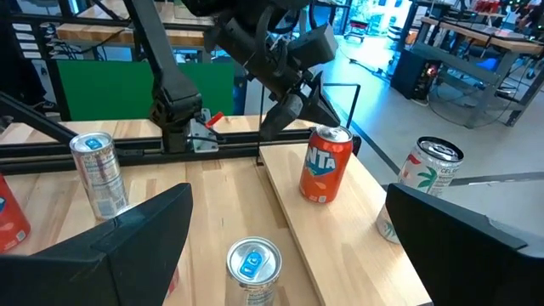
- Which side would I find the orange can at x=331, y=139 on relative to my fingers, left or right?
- right
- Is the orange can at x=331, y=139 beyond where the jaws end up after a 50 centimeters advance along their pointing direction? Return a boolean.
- false
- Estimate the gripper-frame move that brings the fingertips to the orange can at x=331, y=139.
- right by 7.8 centimeters; down by 7.0 centimeters; forward by 28.2 centimeters
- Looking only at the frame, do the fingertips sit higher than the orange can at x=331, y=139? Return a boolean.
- false
